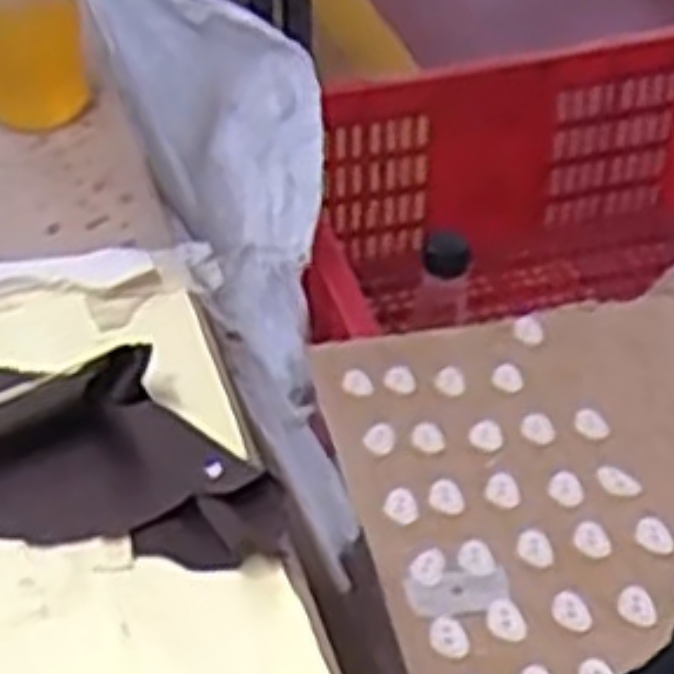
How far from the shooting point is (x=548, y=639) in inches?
27.67

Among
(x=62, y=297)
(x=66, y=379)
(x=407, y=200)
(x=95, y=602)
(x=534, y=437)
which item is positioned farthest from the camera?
(x=407, y=200)

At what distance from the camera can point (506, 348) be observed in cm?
88.5

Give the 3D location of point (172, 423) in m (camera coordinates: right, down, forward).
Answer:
(-0.059, 0.031, 0.505)

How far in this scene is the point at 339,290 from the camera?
1281 millimetres

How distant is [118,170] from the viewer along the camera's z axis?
0.66 m

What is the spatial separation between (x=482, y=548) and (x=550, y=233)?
1.979ft

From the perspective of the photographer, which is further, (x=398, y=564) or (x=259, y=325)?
(x=259, y=325)

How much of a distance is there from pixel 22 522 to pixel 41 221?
191mm

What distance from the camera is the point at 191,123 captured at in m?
0.97

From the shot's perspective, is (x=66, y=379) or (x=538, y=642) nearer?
(x=66, y=379)

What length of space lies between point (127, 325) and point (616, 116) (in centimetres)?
78.5

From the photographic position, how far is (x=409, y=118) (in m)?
1.21

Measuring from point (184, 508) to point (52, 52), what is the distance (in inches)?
12.73

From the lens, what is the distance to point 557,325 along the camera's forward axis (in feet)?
2.99

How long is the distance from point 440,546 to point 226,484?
0.30 metres

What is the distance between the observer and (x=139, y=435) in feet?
1.64

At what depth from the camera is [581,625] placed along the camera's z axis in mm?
710

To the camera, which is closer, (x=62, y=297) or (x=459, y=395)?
(x=62, y=297)

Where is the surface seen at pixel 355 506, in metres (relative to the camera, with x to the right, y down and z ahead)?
(0.010, 0.092, 0.775)

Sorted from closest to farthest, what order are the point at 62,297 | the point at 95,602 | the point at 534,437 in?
the point at 95,602 < the point at 62,297 < the point at 534,437

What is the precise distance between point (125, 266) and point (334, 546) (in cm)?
22.6

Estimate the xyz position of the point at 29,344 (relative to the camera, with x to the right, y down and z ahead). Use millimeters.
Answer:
(-123, 3, 559)
